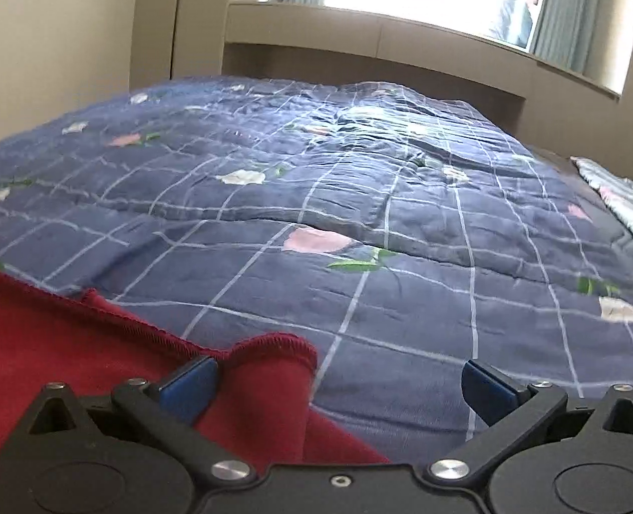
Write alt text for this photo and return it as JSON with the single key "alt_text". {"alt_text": "A black gripper with red fabric at its left jaw, in front of a bed with a blue floral checked quilt and a window behind it."}
How far is pixel (139,305) from where the picture was taken? Roughly is fine. Use a full sentence. In this image, the depth of pixel (139,305) is roughly 19 cm.
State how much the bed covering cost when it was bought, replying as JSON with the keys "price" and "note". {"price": null, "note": "The photo doesn't show what it cost."}
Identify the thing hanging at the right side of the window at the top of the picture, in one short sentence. It is a grayish-green curtain.
